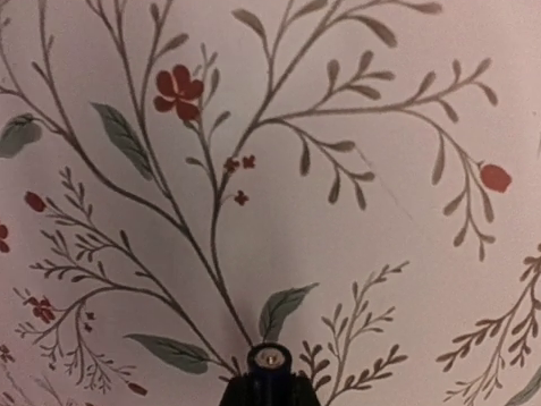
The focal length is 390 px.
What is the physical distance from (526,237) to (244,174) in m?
0.087

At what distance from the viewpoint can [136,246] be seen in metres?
0.118

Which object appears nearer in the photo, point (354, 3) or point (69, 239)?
point (354, 3)

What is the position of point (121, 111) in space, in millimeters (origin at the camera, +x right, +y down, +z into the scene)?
(-43, -26, 105)

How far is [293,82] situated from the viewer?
0.097 m

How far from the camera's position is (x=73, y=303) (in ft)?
0.425

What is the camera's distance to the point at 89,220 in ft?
0.385

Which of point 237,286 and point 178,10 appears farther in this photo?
point 237,286

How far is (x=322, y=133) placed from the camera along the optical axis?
0.328 feet

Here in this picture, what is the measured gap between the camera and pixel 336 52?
93 mm

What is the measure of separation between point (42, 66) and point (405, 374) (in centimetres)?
15.8

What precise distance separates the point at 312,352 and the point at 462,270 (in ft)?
0.179

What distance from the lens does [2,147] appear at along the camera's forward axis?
0.115 m

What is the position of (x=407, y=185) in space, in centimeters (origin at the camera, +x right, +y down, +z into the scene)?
(3.7, -0.5, 10.1)

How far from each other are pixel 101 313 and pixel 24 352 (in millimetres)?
61

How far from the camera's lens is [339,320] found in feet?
0.380

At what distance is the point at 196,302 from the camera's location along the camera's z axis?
121 millimetres

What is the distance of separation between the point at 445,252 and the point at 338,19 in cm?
7.1

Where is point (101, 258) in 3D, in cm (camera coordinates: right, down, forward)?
(-5.7, 1.9, 12.1)

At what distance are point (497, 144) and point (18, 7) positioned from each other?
0.507 feet
